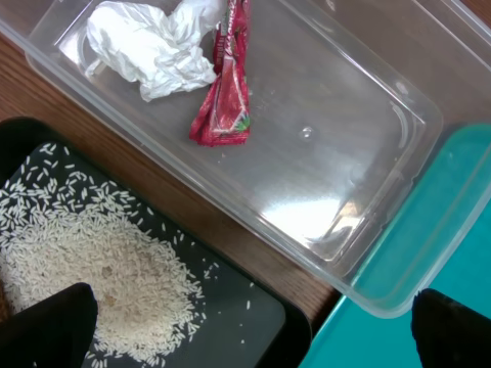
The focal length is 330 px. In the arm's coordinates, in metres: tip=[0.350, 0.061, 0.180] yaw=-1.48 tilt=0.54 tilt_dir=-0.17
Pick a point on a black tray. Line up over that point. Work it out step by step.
Black tray: at (12, 142)
Where the gripper would land: (220, 240)
Gap right in the picture: about -0.155 m
Gap up in the picture: about 0.072 m
Picture right, in the arm's axes = (cos(yaw), sin(yaw)) = (cos(-1.48), sin(-1.48)) = (0.091, -0.996)
Picture up, in the arm's axes = (-sin(yaw), cos(yaw)) = (0.996, 0.091)
Move = gap right * picture right + gap up * picture up = -0.155 * (0.091, -0.996) + 0.072 * (0.996, 0.091) = (0.058, 0.161) m
Goal = tip + move = (0.350, 0.061) + (0.058, 0.161) = (0.408, 0.222) m
Length of the move = sqrt(0.058^2 + 0.161^2) = 0.171 m
Lined up to begin with (within 0.02 m)? 0.171 >= 0.02, so no
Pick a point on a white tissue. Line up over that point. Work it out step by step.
White tissue: at (144, 42)
Where the gripper would land: (220, 240)
Gap right in the picture: about -0.057 m
Gap up in the picture: about 0.137 m
Picture right, in the arm's axes = (cos(yaw), sin(yaw)) = (cos(-1.48), sin(-1.48)) = (0.091, -0.996)
Picture up, in the arm's axes = (-sin(yaw), cos(yaw)) = (0.996, 0.091)
Move = gap right * picture right + gap up * picture up = -0.057 * (0.091, -0.996) + 0.137 * (0.996, 0.091) = (0.131, 0.069) m
Goal = tip + move = (0.350, 0.061) + (0.131, 0.069) = (0.481, 0.130) m
Length of the move = sqrt(0.131^2 + 0.069^2) = 0.148 m
Lined up to begin with (within 0.02 m)? 0.148 >= 0.02, so no
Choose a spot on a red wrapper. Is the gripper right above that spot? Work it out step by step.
Red wrapper: at (221, 123)
Where the gripper would land: (220, 240)
Gap right in the picture: about -0.003 m
Gap up in the picture: about 0.093 m
Picture right, in the arm's axes = (cos(yaw), sin(yaw)) = (cos(-1.48), sin(-1.48)) = (0.091, -0.996)
Picture up, in the arm's axes = (-sin(yaw), cos(yaw)) = (0.996, 0.091)
Move = gap right * picture right + gap up * picture up = -0.003 * (0.091, -0.996) + 0.093 * (0.996, 0.091) = (0.092, 0.011) m
Goal = tip + move = (0.350, 0.061) + (0.092, 0.011) = (0.442, 0.072) m
Length of the move = sqrt(0.092^2 + 0.011^2) = 0.093 m
Lined up (within 0.02 m)? 0.093 >= 0.02, so no
